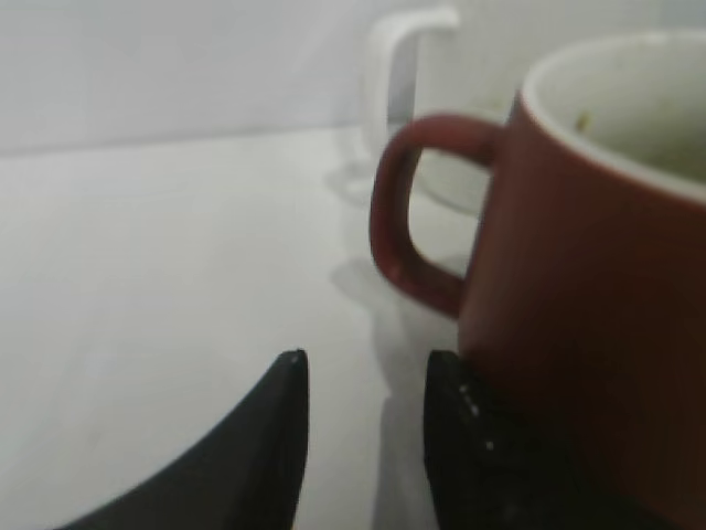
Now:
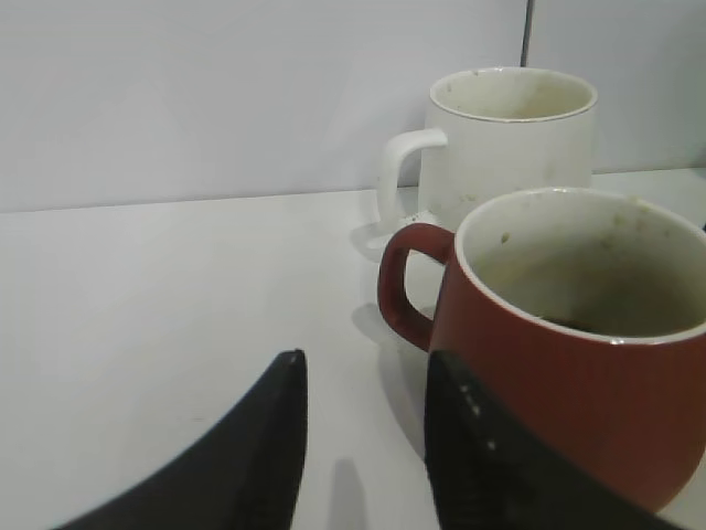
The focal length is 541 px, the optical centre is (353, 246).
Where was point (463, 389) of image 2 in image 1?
on the gripper
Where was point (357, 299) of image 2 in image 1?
[339, 255]
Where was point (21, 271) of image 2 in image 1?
out of view
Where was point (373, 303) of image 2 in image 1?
[361, 256]
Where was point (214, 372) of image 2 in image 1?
[127, 366]
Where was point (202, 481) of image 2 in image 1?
on the gripper
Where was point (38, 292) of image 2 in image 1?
out of view
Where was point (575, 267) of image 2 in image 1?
[689, 166]
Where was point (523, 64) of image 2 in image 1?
out of view
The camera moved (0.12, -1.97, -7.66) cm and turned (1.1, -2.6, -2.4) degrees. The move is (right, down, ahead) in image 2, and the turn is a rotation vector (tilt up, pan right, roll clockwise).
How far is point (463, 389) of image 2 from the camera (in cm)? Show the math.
Same point in image 1: it moves with the camera, so can't triangulate
Depth ~ 9.7 cm
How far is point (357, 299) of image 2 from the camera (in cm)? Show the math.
Same point in image 1: (339, 255)
Lens distortion: small
Corrected for the turn = (339, 255) rotated by (-1.1, 2.6, 2.4) degrees = (363, 265)
Shift in y = 265 - 299 = -34 px
Pixels from centre = 265 - 246 = 19 px
Depth = (focal length * move down - pixels from centre * move ahead) / shift = (541 * (-1.97) - 19 * (-7.66)) / (-34) = (-1065.77 - (-145.54)) / (-34) = -920.23 / (-34) = 27.1 cm
